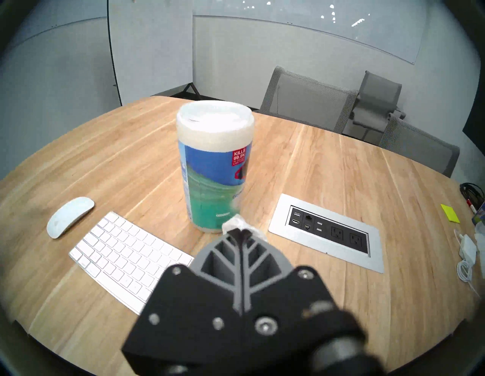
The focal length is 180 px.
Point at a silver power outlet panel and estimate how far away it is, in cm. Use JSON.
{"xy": [327, 232], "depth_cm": 37.7}
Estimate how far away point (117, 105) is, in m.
1.827
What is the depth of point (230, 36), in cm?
209.0
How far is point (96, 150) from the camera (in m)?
0.502
